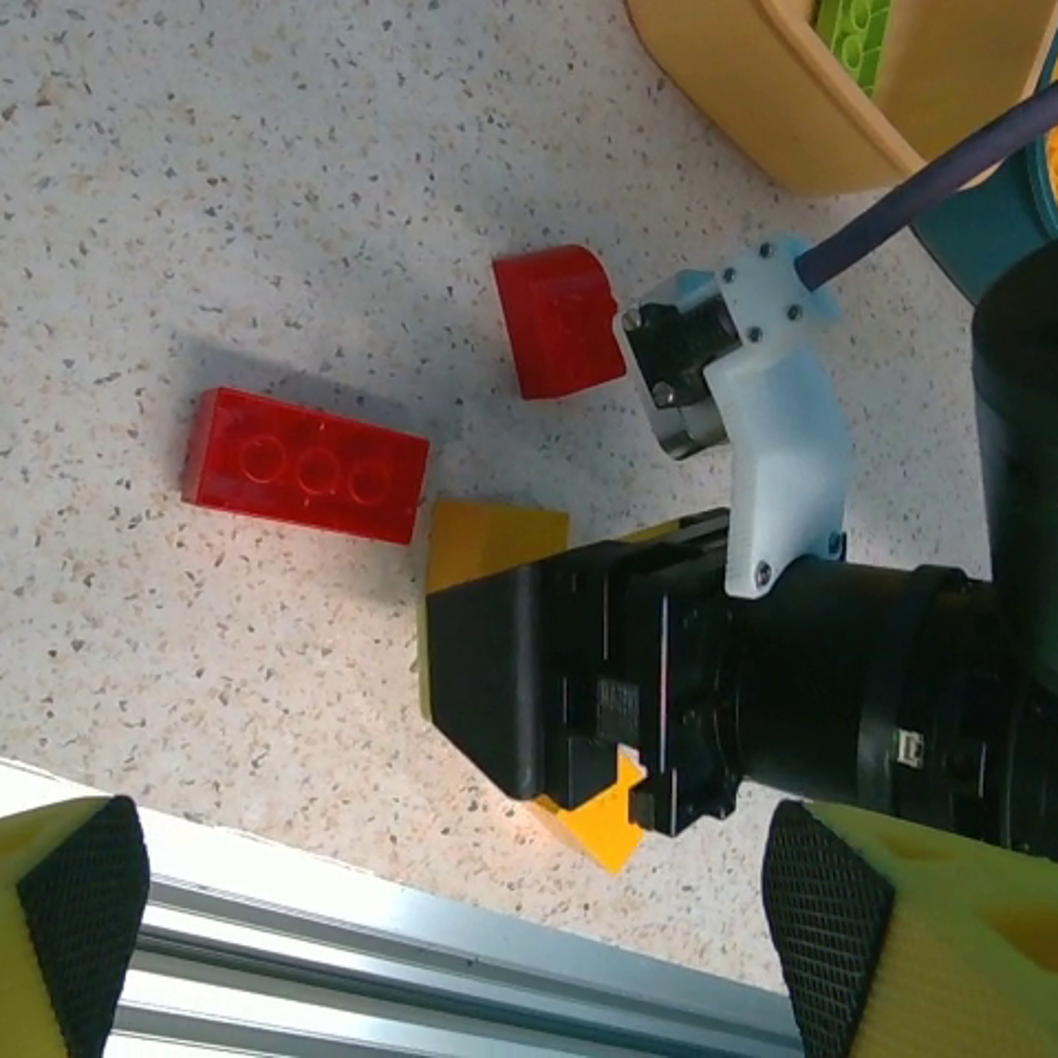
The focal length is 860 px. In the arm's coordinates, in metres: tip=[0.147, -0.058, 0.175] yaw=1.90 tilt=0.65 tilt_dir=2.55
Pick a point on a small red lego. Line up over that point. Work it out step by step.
Small red lego: at (554, 320)
Where the gripper would land: (140, 600)
Offset right in the picture ≈ 0.126 m
Offset up in the picture ≈ 0.083 m
Picture right, in the arm's axes = (cos(yaw), sin(yaw)) = (cos(1.90), sin(1.90)) = (-0.323, 0.946)
Picture up, in the arm's axes = (-sin(yaw), cos(yaw)) = (-0.946, -0.323)
Move = offset right × picture right + offset up × picture up = 0.126 × (-0.323, 0.946) + 0.083 × (-0.946, -0.323) = (-0.119, 0.092) m
Goal = tip + move = (0.147, -0.058) + (-0.119, 0.092) = (0.028, 0.034) m
Distance to move = √((-0.119)² + 0.092²) = 0.150 m
Lined up before the move (within 0.02 m)? 0.150 ≥ 0.02, so no
